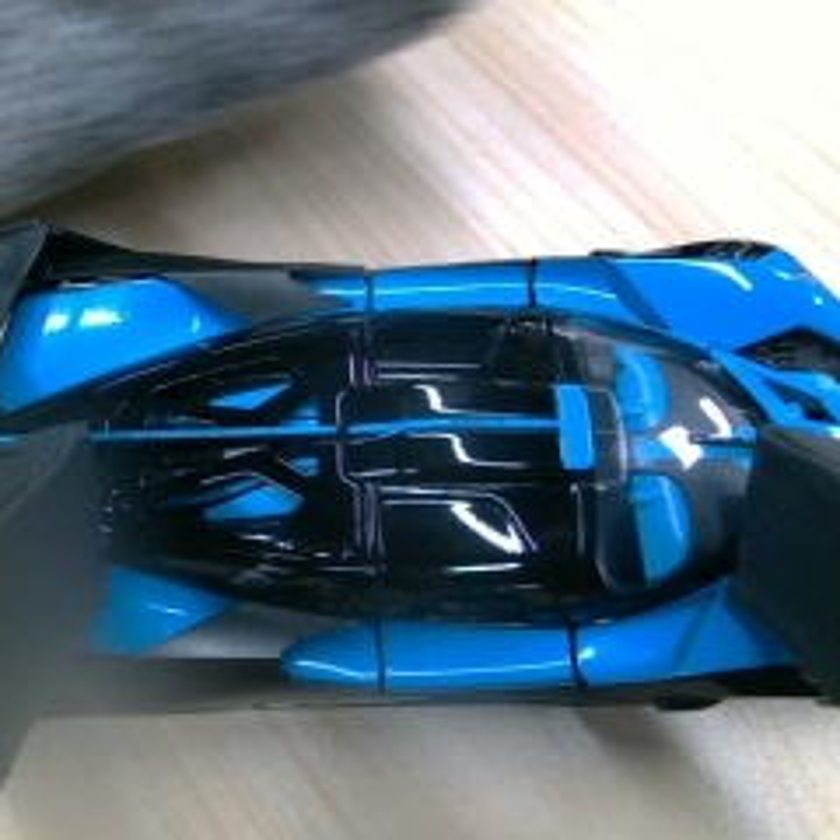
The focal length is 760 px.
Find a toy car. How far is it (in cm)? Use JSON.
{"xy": [425, 453], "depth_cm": 9.4}
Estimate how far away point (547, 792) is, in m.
0.111
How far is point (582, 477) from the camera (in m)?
0.094
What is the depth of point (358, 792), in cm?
11.2
